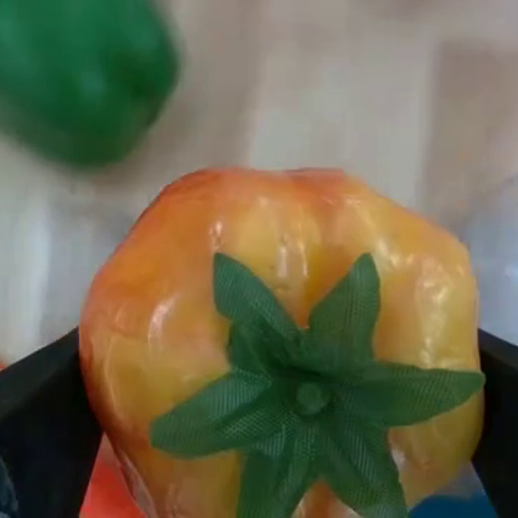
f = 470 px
fingertip plane to the green pepper: 64 mm.
lateral move to align with the green pepper: 65 mm left.
fingers-to-green pepper vertical offset, tool frame: 64 mm up.
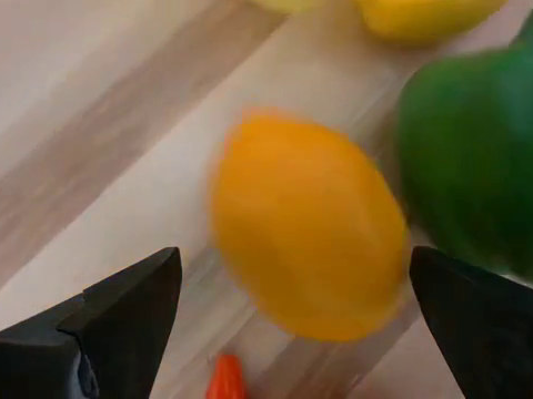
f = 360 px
lateral move to align with the green pepper: 55 mm right.
fingers-to-green pepper vertical offset, tool frame: 39 mm up.
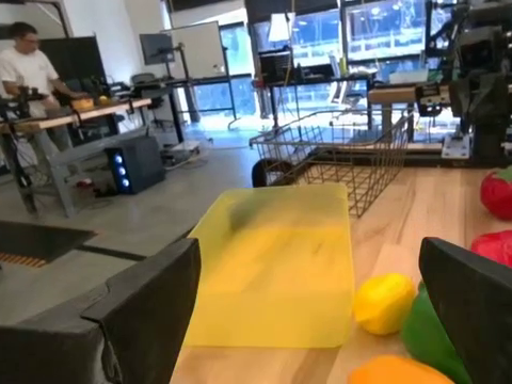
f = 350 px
lateral move to align with the green pepper: 96 mm right.
fingers-to-green pepper vertical offset, tool frame: 126 mm down.
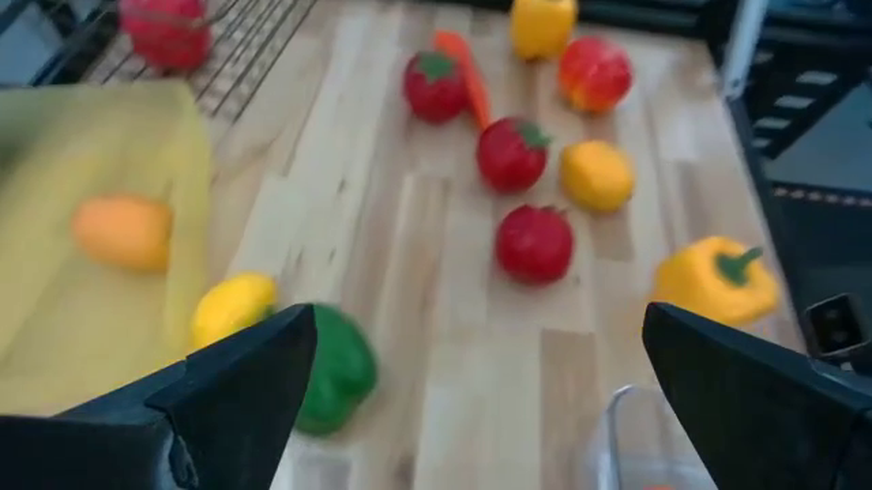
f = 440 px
lateral move to align with the green pepper: 70 mm left.
fingers-to-green pepper vertical offset, tool frame: 112 mm down.
